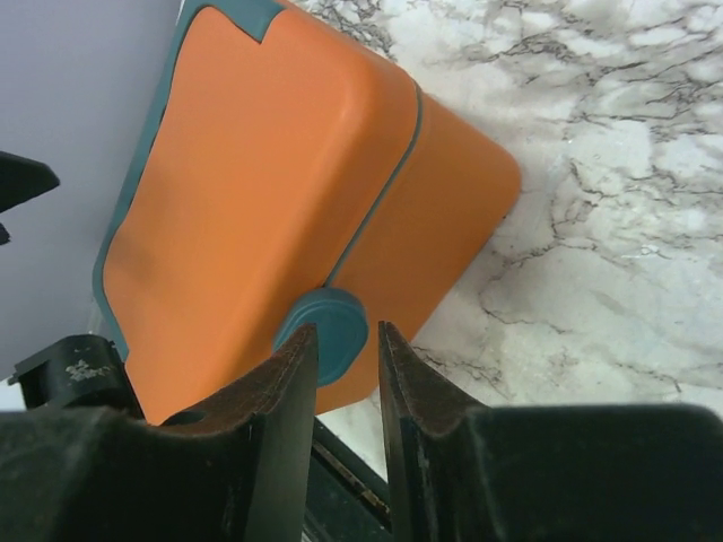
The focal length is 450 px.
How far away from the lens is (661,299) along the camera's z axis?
0.220m

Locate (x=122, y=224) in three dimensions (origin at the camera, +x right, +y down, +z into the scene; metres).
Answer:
(-0.142, -0.029, 0.259)

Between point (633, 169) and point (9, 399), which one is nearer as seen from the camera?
point (633, 169)

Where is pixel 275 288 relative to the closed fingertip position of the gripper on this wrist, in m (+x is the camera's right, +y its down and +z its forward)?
(-0.029, -0.014, 0.027)

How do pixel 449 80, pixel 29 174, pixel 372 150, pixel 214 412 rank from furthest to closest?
1. pixel 449 80
2. pixel 29 174
3. pixel 372 150
4. pixel 214 412

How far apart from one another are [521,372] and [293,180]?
0.181 meters

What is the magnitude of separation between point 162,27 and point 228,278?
55.7cm

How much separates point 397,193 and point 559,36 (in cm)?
16.5

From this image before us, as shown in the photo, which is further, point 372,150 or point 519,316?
point 519,316

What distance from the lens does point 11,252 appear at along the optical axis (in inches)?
22.47

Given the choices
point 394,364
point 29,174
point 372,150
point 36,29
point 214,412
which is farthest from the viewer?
point 36,29

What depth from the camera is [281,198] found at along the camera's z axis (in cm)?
16.7

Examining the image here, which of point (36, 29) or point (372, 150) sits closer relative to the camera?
point (372, 150)

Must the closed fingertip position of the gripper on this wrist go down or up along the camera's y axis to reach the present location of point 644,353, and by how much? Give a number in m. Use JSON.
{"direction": "down", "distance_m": 0.022}

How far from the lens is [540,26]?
26.3 cm

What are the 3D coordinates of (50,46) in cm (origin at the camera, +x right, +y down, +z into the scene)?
(-36.8, -26.5, 51.3)

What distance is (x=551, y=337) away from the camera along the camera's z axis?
253 millimetres

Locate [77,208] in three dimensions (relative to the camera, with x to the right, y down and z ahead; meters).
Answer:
(-0.395, -0.089, 0.604)

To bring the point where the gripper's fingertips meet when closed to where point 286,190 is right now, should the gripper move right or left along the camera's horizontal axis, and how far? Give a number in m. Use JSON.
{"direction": "left", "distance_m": 0.023}

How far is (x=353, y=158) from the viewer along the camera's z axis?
0.155 metres

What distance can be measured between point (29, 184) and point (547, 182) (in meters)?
0.288

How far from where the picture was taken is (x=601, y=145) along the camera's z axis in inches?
9.45

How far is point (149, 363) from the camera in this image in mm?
231

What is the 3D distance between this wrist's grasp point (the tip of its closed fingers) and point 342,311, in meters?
0.036

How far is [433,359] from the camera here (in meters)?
0.301

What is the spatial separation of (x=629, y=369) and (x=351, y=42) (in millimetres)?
207

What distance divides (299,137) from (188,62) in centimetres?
10.0
